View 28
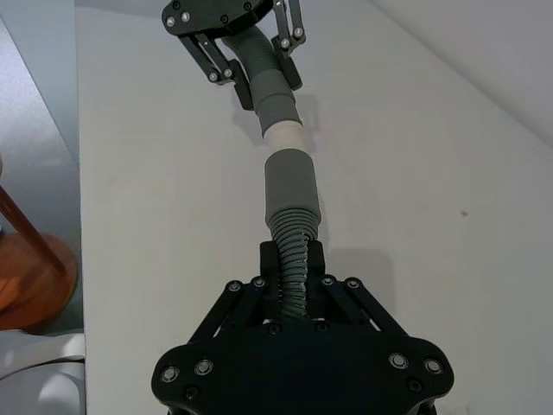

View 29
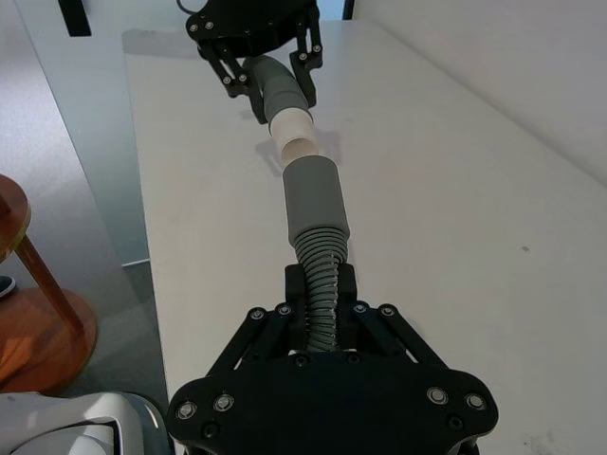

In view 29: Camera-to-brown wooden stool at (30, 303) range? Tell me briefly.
Close to 94.4 centimeters.

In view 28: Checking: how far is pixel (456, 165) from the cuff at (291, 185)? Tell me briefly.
21.7 centimeters

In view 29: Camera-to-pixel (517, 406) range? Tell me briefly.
Roughly 23.3 centimeters.

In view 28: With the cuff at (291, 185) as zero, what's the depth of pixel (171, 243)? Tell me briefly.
7.9 centimeters farther.

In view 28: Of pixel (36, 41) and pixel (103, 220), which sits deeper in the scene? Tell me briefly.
Pixel (36, 41) is the more distant one.

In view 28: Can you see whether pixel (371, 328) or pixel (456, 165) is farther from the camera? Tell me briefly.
It's pixel (456, 165).

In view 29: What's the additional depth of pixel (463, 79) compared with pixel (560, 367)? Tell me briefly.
About 28.7 centimeters.

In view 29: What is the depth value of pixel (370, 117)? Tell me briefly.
Around 46.9 centimeters.

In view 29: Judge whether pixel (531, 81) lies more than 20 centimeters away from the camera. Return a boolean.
True

